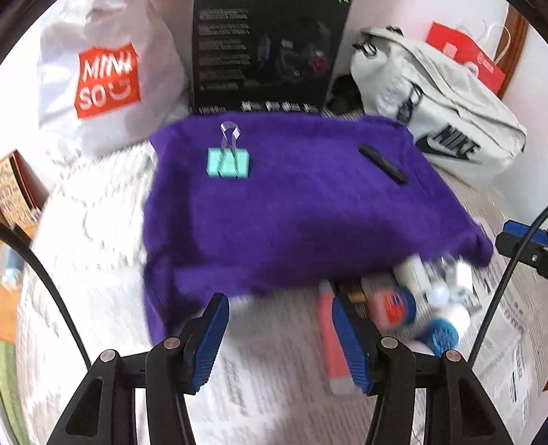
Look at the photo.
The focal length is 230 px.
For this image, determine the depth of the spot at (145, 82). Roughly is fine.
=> Looks like 0.19 m.
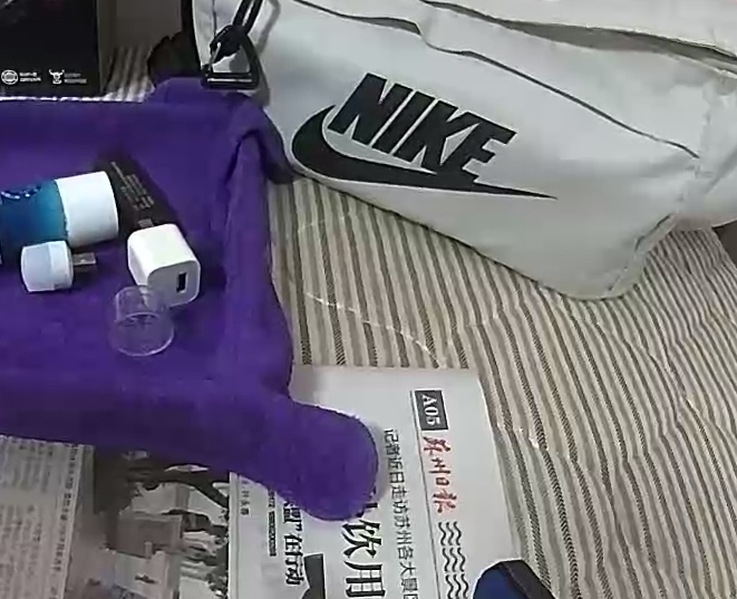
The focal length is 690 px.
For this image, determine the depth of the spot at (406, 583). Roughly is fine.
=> Looks like 0.24 m.
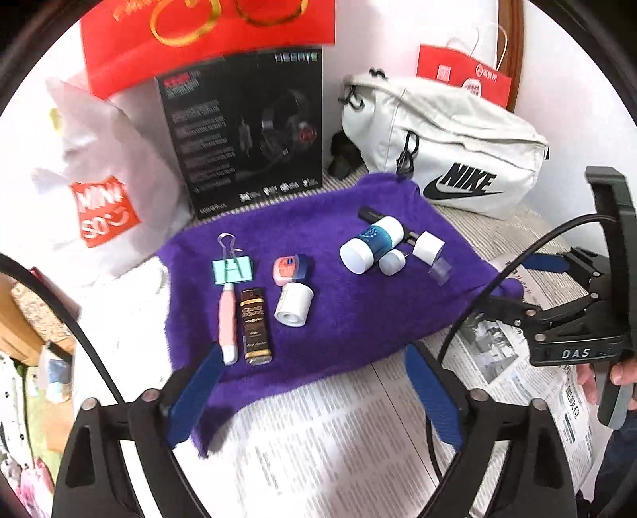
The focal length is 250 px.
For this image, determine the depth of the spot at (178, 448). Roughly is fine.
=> Looks like 0.15 m.
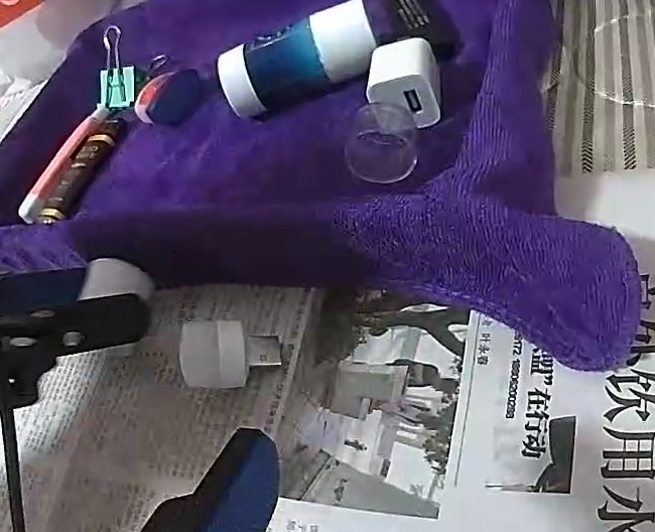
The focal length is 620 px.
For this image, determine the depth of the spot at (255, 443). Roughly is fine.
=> Looks like 0.11 m.
